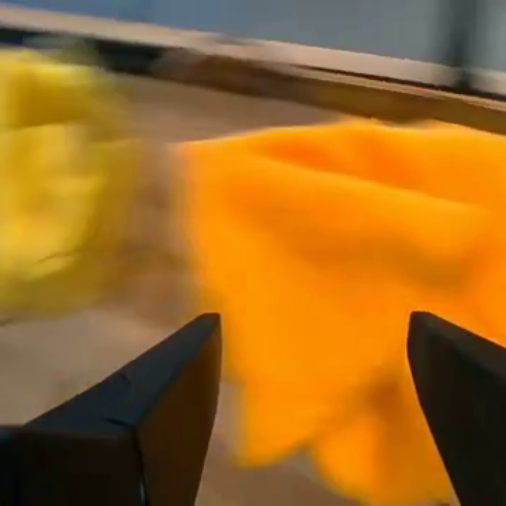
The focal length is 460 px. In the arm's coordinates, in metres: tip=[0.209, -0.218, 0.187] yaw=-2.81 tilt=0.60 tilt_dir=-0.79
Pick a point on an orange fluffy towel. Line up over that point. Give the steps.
Orange fluffy towel: pixel (364, 222)
Going straight down, the gripper lands at: (367, 332)
Gap right in the picture ≈ 0.001 m
Gap up in the picture ≈ 0.049 m
Picture right, in the arm's axes = (cos(yaw), sin(yaw)) = (cos(-2.81), sin(-2.81)) = (-0.946, -0.326)
Picture up, in the arm's axes = (-sin(yaw), cos(yaw)) = (0.326, -0.946)
Move = gap right × picture right + gap up × picture up = 0.001 × (-0.946, -0.326) + 0.049 × (0.326, -0.946) = (0.015, -0.047) m
Goal = tip + move = (0.209, -0.218) + (0.015, -0.047) = (0.224, -0.265) m
Length of the move = √(0.015² + (-0.047)²) = 0.049 m
Lined up before moving (within 0.02 m)? 0.049 ≥ 0.02, so no
